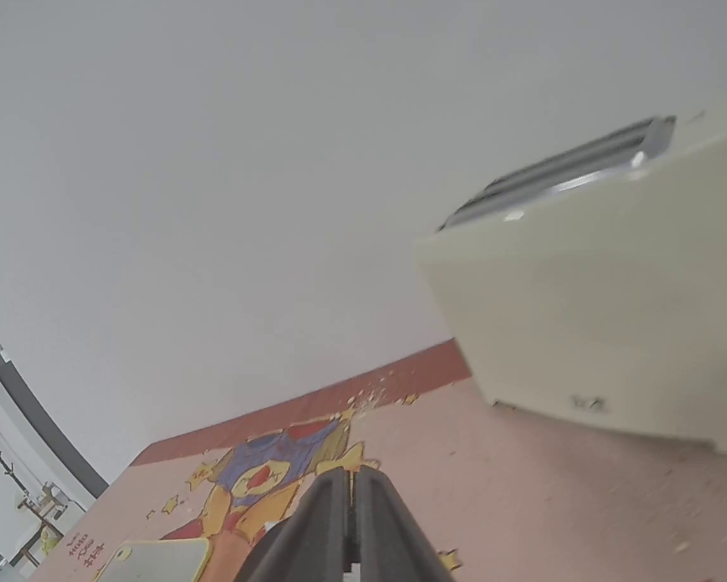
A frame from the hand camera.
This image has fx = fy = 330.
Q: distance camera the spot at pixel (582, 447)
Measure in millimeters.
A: Approximately 180 mm.
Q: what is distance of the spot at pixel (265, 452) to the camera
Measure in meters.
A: 0.418 m or so.
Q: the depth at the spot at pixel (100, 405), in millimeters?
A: I'd say 818 mm.
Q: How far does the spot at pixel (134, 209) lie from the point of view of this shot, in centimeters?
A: Its depth is about 48.0 cm.
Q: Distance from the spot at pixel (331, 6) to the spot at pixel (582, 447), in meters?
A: ~0.468 m
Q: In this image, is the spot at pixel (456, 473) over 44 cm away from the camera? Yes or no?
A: No
